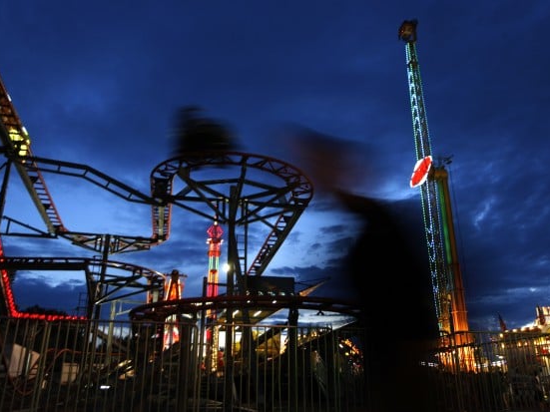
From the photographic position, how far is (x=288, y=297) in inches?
404

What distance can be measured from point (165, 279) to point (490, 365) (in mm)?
21506

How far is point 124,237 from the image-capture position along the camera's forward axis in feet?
106

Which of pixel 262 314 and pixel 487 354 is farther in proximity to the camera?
pixel 262 314

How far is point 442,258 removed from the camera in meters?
49.1

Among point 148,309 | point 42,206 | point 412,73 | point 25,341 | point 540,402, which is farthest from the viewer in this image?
point 412,73

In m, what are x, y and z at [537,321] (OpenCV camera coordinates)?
(25.93, 11.43, 42.72)

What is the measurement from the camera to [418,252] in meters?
4.87

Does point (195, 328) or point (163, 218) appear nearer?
point (195, 328)

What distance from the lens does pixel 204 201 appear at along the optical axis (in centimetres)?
1779

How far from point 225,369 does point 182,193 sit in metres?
9.85

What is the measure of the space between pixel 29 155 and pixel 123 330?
17.8m

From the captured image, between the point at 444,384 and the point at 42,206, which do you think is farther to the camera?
the point at 42,206

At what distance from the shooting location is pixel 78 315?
2624 cm

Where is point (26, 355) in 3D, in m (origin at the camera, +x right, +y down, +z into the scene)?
(-4.06, 2.45, 7.06)

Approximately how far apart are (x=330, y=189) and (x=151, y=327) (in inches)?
226

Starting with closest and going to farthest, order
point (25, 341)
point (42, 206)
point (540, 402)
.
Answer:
point (25, 341) < point (540, 402) < point (42, 206)

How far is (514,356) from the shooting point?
9232 mm

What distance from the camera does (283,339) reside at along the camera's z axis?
45.1ft

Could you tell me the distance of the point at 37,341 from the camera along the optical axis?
21440 mm

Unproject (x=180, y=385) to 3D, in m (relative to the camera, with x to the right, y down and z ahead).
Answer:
(-1.72, 3.26, 7.85)

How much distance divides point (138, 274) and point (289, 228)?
33.8 ft

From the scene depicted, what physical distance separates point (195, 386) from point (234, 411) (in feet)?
9.19
